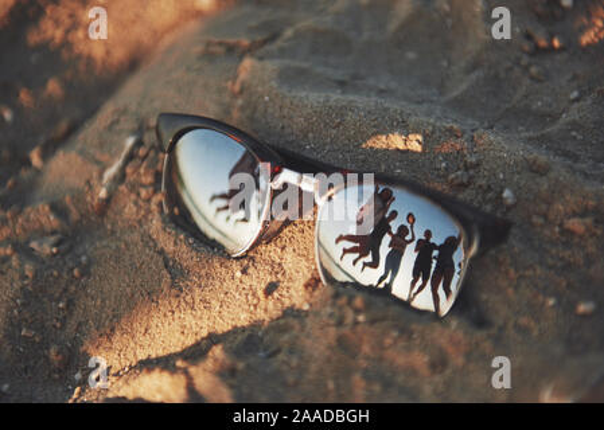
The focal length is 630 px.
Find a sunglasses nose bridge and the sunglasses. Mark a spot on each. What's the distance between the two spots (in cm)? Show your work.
Sunglasses nose bridge: pixel (295, 180), depth ≈ 24.7 cm
Sunglasses: pixel (345, 215), depth ≈ 23.8 cm
Gap in the image plane ≈ 2.3 cm
Depth gap = 24.7 − 23.8 = 0.9 cm
Straight-line distance = √(gap in the image plane² + depth gap²) = √(2.3² + 0.9²) = 2.5 cm
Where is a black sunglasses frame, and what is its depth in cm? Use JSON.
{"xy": [293, 161], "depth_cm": 25.2}
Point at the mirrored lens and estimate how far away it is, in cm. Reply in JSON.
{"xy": [393, 246], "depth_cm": 23.3}
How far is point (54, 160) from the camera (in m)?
0.293
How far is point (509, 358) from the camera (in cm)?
20.7
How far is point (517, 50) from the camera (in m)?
0.270
